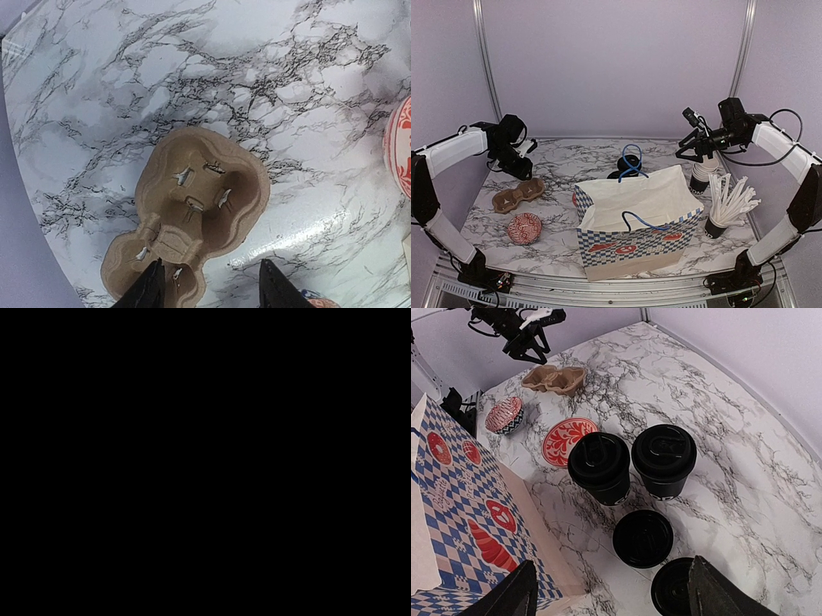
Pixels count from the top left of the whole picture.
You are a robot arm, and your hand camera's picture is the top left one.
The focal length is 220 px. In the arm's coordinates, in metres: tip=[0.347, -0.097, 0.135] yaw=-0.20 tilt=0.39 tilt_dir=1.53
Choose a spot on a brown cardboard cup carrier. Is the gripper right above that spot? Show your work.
Brown cardboard cup carrier: at (192, 212)
Where the gripper would land: (219, 205)
Error right in the picture ≈ -0.027 m
Error up in the picture ≈ -0.007 m
Picture right, in the arm's axes = (cos(yaw), sin(yaw)) = (cos(-0.20), sin(-0.20)) = (0.980, -0.199)
Picture up, in the arm's axes = (-sin(yaw), cos(yaw)) = (0.199, 0.980)
Move = error right * picture right + error up * picture up = -0.027 * (0.980, -0.199) + (-0.007) * (0.199, 0.980) = (-0.028, -0.001) m
New position = tip + move = (0.347, -0.097) + (-0.028, -0.001) = (0.319, -0.098) m
Distance to move = sqrt((-0.028)^2 + (-0.001)^2) = 0.028 m
Lined up (within 0.02 m)? 0.028 >= 0.02, so no
